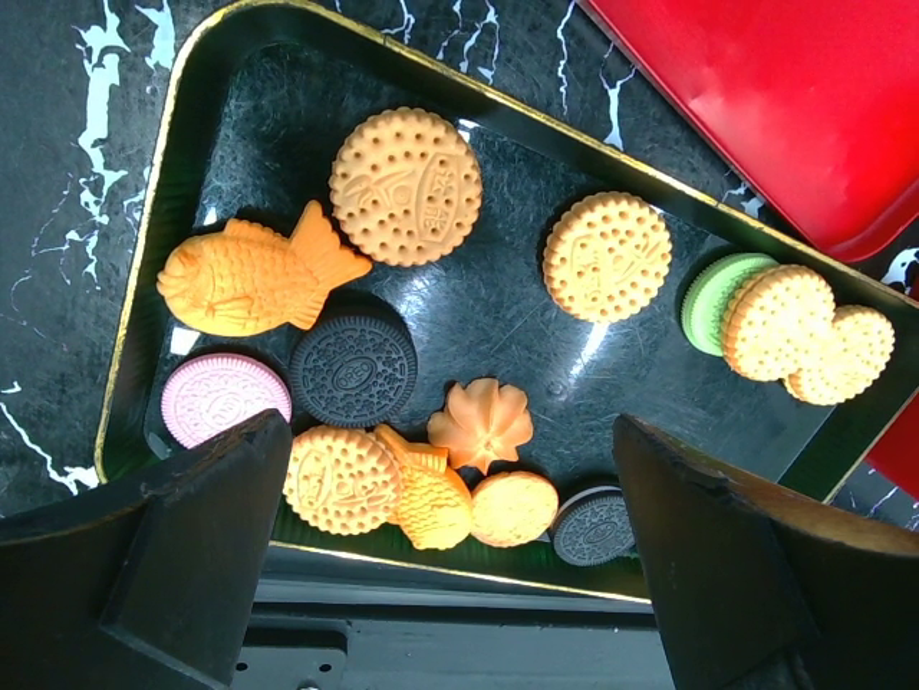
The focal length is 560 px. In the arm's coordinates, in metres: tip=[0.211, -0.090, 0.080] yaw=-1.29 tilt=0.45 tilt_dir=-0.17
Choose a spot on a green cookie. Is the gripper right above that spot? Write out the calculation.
Green cookie: pixel (712, 288)
Where the gripper would land: (418, 320)
Gap right in the image ~ 0.113 m
Gap up in the image ~ 0.010 m
Image right, in the arm's axes = (cos(yaw), sin(yaw)) = (cos(-1.29), sin(-1.29)) = (0.277, -0.961)
Image up, in the arm's axes = (-sin(yaw), cos(yaw)) = (0.961, 0.277)
Move = gap right * image right + gap up * image up = 0.113 * (0.277, -0.961) + 0.010 * (0.961, 0.277) = (0.041, -0.106) m
Goal = tip + move = (0.211, -0.090) + (0.041, -0.106) = (0.252, -0.196) m
Length of the move = sqrt(0.041**2 + (-0.106)**2) = 0.114 m
Lined up (within 0.02 m)? 0.114 >= 0.02, so no
